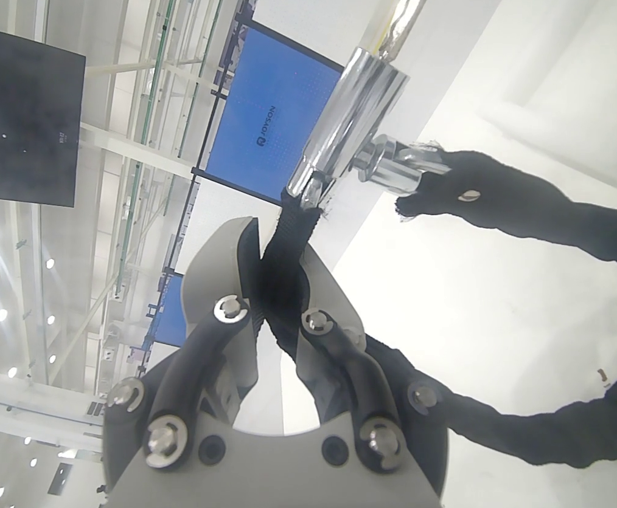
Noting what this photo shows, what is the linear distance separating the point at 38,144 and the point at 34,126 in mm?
169

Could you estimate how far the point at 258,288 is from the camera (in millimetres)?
114

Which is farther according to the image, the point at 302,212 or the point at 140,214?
the point at 140,214

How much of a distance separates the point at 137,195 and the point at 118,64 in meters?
1.781

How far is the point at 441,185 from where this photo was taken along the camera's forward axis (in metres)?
0.110

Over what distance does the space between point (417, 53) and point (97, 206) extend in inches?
180.86

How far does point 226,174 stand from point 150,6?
119.63 inches

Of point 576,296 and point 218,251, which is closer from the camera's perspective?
point 218,251

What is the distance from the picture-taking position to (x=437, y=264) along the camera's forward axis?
0.367m

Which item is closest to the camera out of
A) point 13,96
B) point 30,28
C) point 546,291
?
point 546,291

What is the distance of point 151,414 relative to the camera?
60 mm

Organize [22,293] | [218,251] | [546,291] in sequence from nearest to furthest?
1. [218,251]
2. [546,291]
3. [22,293]

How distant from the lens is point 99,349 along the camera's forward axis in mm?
5168

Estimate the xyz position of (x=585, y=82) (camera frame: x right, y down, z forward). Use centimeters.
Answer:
(24.4, -15.0, 25.3)

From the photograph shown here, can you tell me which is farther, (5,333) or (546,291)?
(5,333)

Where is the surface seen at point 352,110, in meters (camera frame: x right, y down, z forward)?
(0.014, -0.045, 0.091)

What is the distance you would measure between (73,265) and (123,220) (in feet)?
4.081

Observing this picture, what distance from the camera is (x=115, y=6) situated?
3.310 metres

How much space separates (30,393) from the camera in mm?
3625

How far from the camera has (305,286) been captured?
4.28 inches

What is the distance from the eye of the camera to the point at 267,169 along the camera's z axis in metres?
3.093

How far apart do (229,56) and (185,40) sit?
34.12 inches

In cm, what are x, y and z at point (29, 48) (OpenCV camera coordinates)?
(-230.2, -171.2, 197.2)
